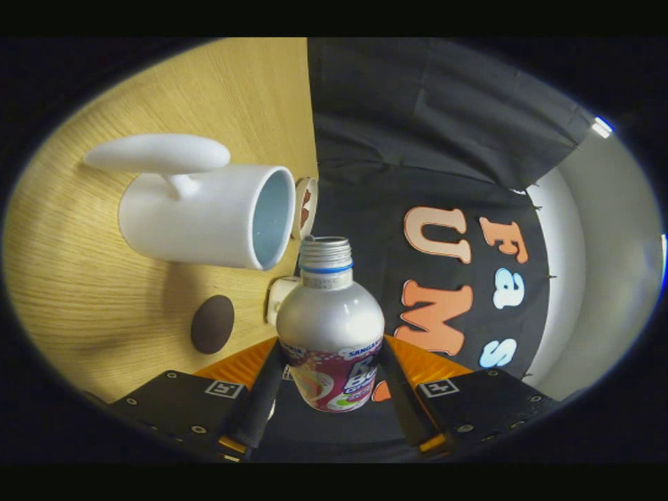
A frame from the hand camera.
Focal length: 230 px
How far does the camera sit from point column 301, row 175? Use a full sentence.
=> Looking through the camera, point column 301, row 175 is about 53.9 centimeters away.
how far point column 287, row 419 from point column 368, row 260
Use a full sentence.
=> The distance separating point column 287, row 419 and point column 368, row 260 is roughly 81.4 centimeters.
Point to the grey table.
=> No grey table in view, so I can't say.
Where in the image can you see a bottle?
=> column 330, row 326
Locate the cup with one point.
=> column 209, row 215
